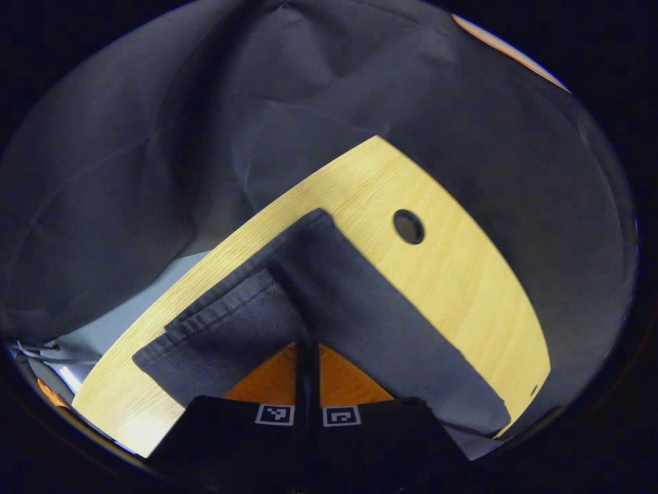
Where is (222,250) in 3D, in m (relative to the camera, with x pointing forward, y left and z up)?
(0.186, 0.099, -0.004)

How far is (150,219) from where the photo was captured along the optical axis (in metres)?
0.53

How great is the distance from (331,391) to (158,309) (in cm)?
16.2

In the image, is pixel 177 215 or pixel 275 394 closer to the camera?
pixel 275 394

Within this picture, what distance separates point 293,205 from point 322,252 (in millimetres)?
67

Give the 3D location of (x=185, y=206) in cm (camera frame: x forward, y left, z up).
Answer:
(62.6, 48.9, 16.4)

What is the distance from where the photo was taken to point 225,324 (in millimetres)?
156

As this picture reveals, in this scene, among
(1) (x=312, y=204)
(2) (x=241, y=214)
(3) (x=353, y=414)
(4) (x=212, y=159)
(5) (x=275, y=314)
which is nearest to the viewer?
(3) (x=353, y=414)

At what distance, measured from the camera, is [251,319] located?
0.17 meters

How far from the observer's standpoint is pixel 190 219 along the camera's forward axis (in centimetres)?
71.2

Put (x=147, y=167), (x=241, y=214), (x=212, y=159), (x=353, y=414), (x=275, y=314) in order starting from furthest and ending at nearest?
(x=241, y=214), (x=212, y=159), (x=147, y=167), (x=275, y=314), (x=353, y=414)

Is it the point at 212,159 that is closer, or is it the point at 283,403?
the point at 283,403

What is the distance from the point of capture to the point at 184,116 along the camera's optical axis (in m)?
0.34

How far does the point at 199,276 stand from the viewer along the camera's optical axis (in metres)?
0.17

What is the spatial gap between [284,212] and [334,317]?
13.1 centimetres

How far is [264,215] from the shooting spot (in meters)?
0.22

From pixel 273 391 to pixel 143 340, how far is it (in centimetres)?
14.4

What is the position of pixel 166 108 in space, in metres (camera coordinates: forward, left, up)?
(0.278, 0.335, 0.344)

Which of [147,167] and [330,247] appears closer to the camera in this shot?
[330,247]

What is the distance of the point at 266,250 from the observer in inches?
7.92

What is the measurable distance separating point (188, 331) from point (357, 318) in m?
0.16

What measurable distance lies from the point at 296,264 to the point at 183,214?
67.7 cm

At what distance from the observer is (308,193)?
24.4 cm
